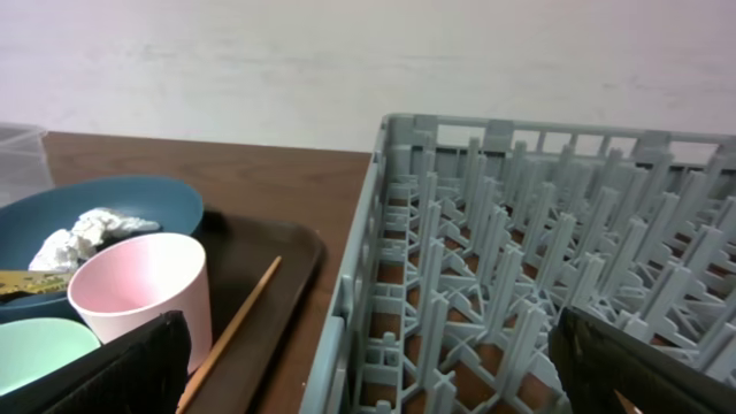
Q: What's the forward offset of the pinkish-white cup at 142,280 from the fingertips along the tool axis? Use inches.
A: Approximately 5.7 inches.
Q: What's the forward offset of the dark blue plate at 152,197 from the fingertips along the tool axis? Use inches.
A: Approximately 11.9 inches.
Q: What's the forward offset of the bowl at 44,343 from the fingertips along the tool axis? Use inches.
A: Approximately 4.2 inches.
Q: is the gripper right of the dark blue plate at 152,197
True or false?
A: true
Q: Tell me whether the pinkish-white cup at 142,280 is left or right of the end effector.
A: left
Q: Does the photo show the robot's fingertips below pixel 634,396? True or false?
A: False.
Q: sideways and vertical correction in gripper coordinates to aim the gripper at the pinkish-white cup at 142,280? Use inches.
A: The gripper should go 6.3 inches left and 3.4 inches down.
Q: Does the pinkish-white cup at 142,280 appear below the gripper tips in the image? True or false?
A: False.
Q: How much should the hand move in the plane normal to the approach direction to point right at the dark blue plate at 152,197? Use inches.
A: The sideways and vertical offset from the gripper's axis to the dark blue plate at 152,197 is 9.3 inches left and 3.6 inches down.
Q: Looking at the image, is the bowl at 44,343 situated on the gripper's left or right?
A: Easy: left.
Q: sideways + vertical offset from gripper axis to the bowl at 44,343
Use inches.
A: In the end effector's frame, pointing the fingers straight at the bowl at 44,343 calls for a shift of 8.2 inches left and 4.3 inches down.
